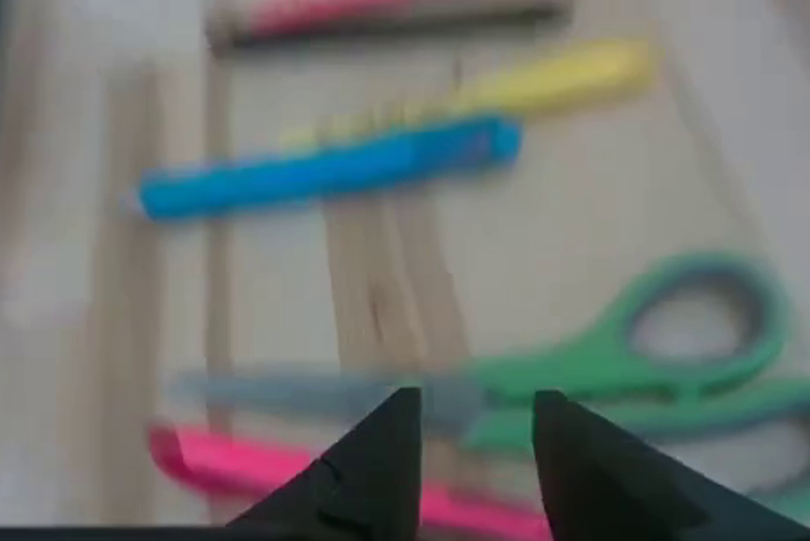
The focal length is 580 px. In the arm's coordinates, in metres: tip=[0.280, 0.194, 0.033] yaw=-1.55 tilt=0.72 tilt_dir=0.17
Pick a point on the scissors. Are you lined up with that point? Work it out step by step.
Scissors: pixel (634, 369)
Going straight down, the gripper lands at: (486, 443)
Offset right in the image ≈ 0.040 m
Offset up in the image ≈ 0.019 m
Image right, in the arm's axes = (cos(yaw), sin(yaw)) = (cos(-1.55), sin(-1.55)) = (0.021, -1.000)
Image up, in the arm's axes = (-sin(yaw), cos(yaw)) = (1.000, 0.021)
Move = offset right · image right + offset up · image up = 0.040 · (0.021, -1.000) + 0.019 · (1.000, 0.021) = (0.020, -0.040) m
Goal = tip + move = (0.280, 0.194) + (0.020, -0.040) = (0.300, 0.154) m
Distance to move = √(0.020² + (-0.040)²) = 0.045 m
Lined up (within 0.02 m)? 0.045 ≥ 0.02, so no
